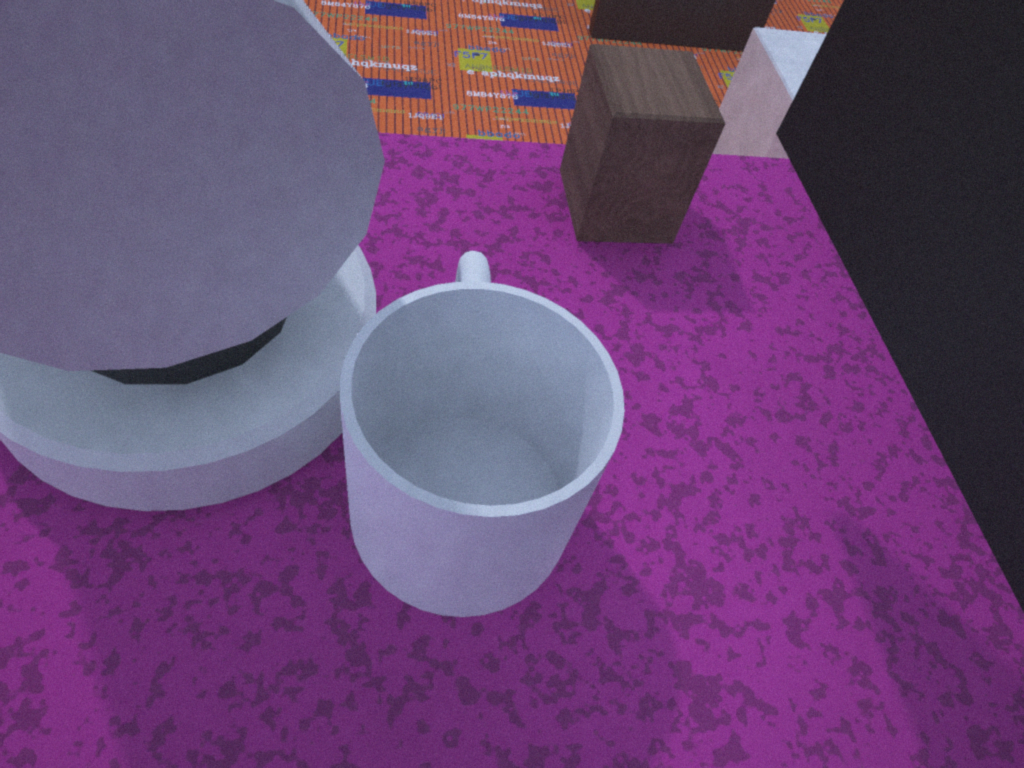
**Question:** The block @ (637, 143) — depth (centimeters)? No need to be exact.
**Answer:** ~31 centimeters

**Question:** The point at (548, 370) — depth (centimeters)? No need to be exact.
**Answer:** ~24 centimeters

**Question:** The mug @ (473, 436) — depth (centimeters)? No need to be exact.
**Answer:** ~27 centimeters

